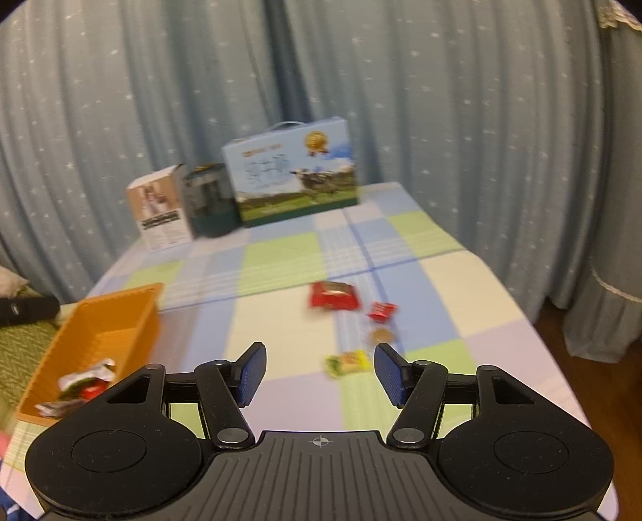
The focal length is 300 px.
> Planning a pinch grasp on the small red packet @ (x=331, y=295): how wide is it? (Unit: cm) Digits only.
3.7
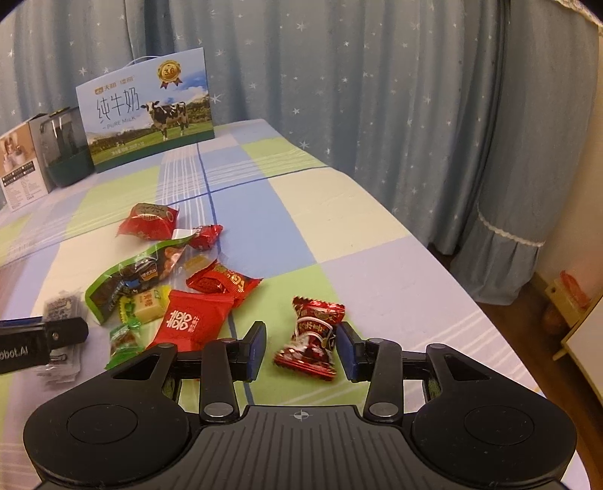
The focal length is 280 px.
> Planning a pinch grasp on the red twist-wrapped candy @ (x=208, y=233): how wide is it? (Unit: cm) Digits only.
2.1
